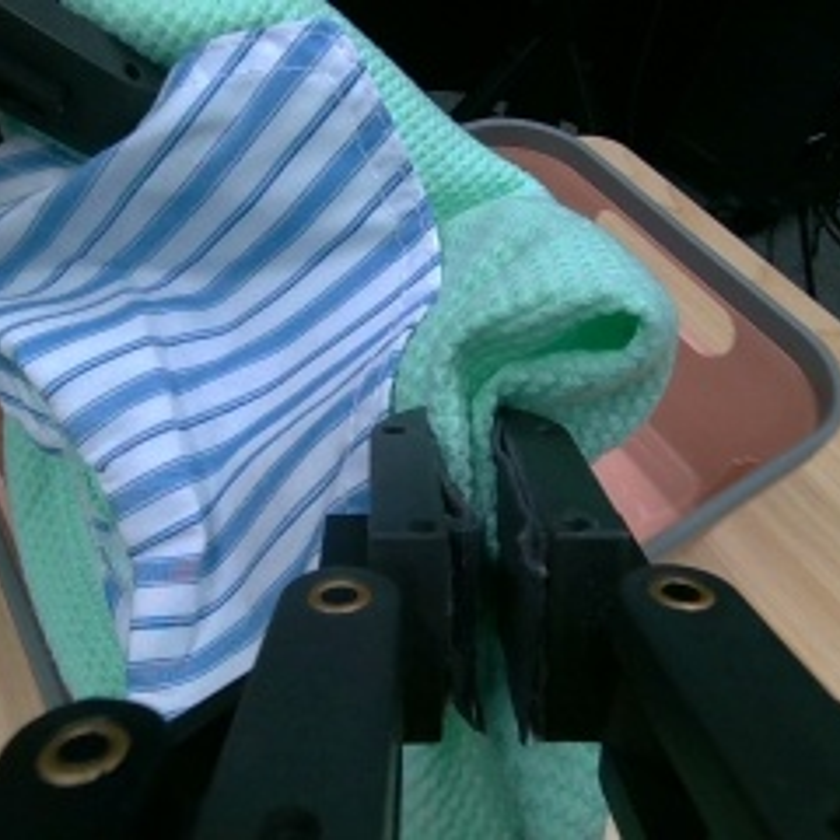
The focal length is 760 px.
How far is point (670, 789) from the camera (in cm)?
6.4
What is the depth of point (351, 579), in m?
0.07
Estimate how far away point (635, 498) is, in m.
0.33
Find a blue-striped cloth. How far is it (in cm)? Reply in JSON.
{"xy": [173, 288], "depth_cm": 12.9}
